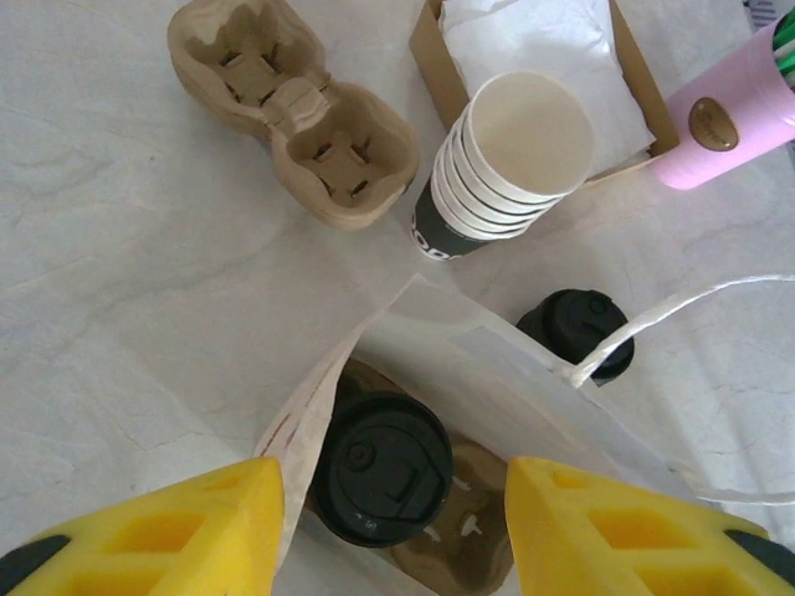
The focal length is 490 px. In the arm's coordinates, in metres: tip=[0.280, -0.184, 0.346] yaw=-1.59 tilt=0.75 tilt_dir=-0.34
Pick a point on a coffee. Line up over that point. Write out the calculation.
Coffee: at (379, 469)
Spot straight below the gripper: (280, 438)
Offset right in the picture: about 0.045 m
Offset up in the picture: about -0.014 m
Picture right, in the arm's axes = (cos(yaw), sin(yaw)) = (cos(-1.59), sin(-1.59)) = (-0.019, -1.000)
Picture up, in the arm's axes = (-sin(yaw), cos(yaw)) = (1.000, -0.019)
Move = offset right * picture right + offset up * picture up = 0.045 * (-0.019, -1.000) + (-0.014) * (1.000, -0.019) = (-0.015, -0.045) m
Goal = tip + move = (0.280, -0.184) + (-0.015, -0.045) = (0.265, -0.229) m
Length of the move = sqrt((-0.015)^2 + (-0.045)^2) = 0.047 m
Lined up before the move (within 0.02 m)? 0.047 >= 0.02, so no
